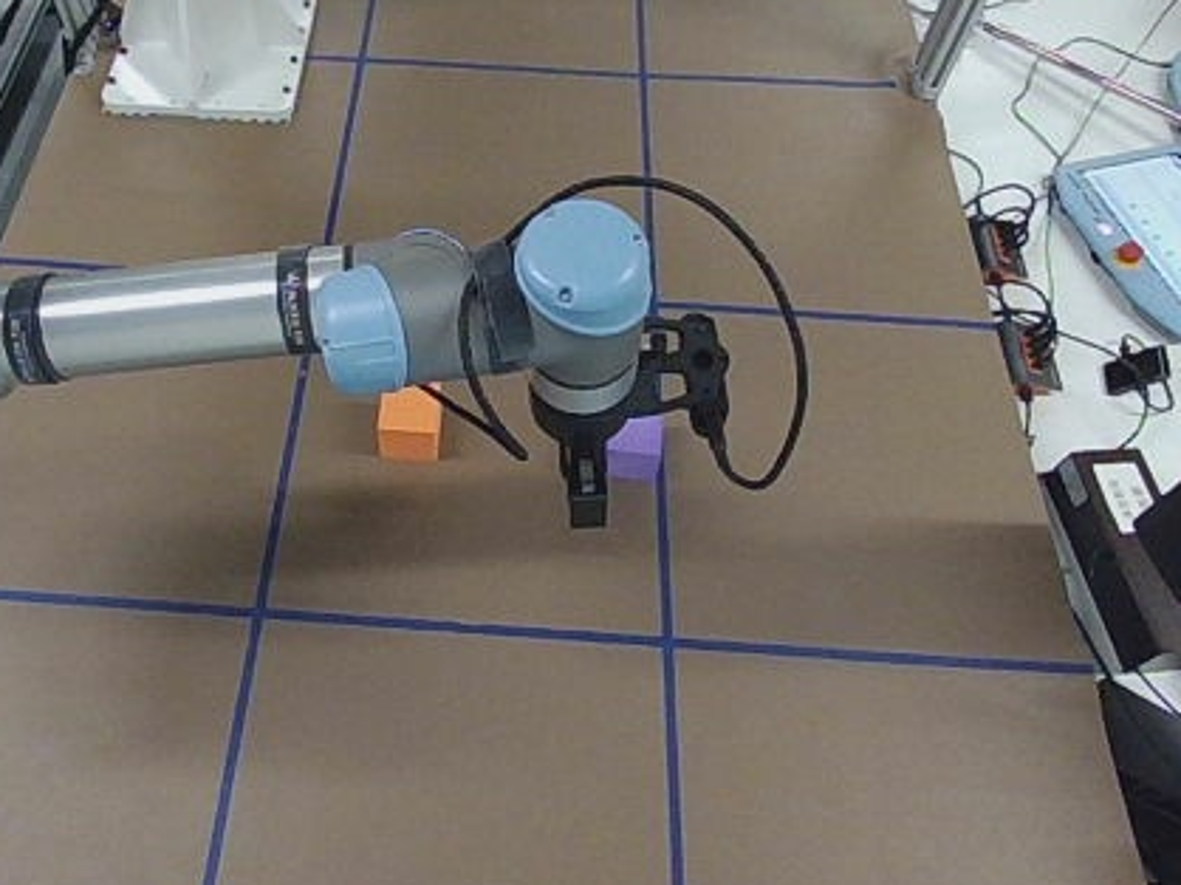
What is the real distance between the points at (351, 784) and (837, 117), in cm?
104.3
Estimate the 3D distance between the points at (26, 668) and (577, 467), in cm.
59.5
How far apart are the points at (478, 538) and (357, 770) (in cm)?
24.9
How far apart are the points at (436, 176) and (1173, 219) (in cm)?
100.6
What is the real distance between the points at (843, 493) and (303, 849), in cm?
63.7
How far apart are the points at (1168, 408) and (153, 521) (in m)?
1.20
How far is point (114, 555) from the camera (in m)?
1.06
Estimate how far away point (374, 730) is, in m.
0.96
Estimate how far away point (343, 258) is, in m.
0.72
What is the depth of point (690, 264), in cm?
126.9
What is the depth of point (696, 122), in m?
1.42
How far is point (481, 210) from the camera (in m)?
1.32
